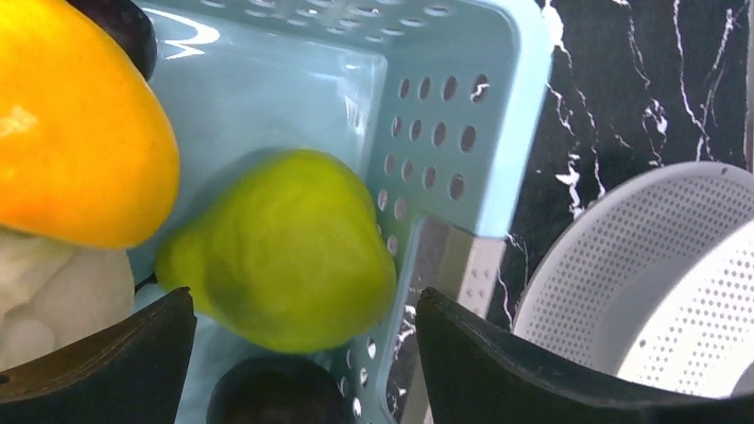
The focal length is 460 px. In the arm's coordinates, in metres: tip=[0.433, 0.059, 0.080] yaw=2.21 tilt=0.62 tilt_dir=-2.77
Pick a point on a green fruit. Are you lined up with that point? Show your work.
Green fruit: pixel (281, 263)
Where the gripper would land if it went straight down: (303, 297)
Error right in the picture ≈ -0.007 m
Error up in the picture ≈ 0.014 m
Picture right, in the arm's axes = (cos(yaw), sin(yaw)) = (cos(2.21), sin(2.21)) = (-0.597, 0.803)
Picture up, in the arm's axes = (-sin(yaw), cos(yaw)) = (-0.803, -0.597)
Move = error right · picture right + error up · picture up = -0.007 · (-0.597, 0.803) + 0.014 · (-0.803, -0.597) = (-0.007, -0.014) m
Target = tip + move = (0.433, 0.059) + (-0.007, -0.014) = (0.426, 0.045) m
Distance to move = √((-0.007)² + (-0.014)²) = 0.016 m
Lined up (within 0.02 m)? 0.016 < 0.02, so yes
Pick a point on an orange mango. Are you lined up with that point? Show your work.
Orange mango: pixel (16, 135)
Where the gripper would land if it went straight down: (303, 297)
Error right in the picture ≈ -0.066 m
Error up in the picture ≈ 0.054 m
Picture right, in the arm's axes = (cos(yaw), sin(yaw)) = (cos(2.21), sin(2.21)) = (-0.597, 0.803)
Picture up, in the arm's axes = (-sin(yaw), cos(yaw)) = (-0.803, -0.597)
Move = error right · picture right + error up · picture up = -0.066 · (-0.597, 0.803) + 0.054 · (-0.803, -0.597) = (-0.004, -0.085) m
Target = tip + move = (0.433, 0.059) + (-0.004, -0.085) = (0.429, -0.026) m
Distance to move = √((-0.004)² + (-0.085)²) = 0.085 m
Lined up (within 0.02 m)? 0.085 ≥ 0.02, so no
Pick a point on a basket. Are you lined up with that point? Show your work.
Basket: pixel (379, 71)
Where the gripper would land if it went straight down: (303, 297)
Error right in the picture ≈ 0.043 m
Error up in the picture ≈ 0.074 m
Picture right, in the arm's axes = (cos(yaw), sin(yaw)) = (cos(2.21), sin(2.21)) = (-0.597, 0.803)
Picture up, in the arm's axes = (-sin(yaw), cos(yaw)) = (-0.803, -0.597)
Move = error right · picture right + error up · picture up = 0.043 · (-0.597, 0.803) + 0.074 · (-0.803, -0.597) = (-0.085, -0.010) m
Target = tip + move = (0.433, 0.059) + (-0.085, -0.010) = (0.348, 0.049) m
Distance to move = √((-0.085)² + (-0.010)²) = 0.086 m
Lined up (within 0.02 m)? 0.086 ≥ 0.02, so no
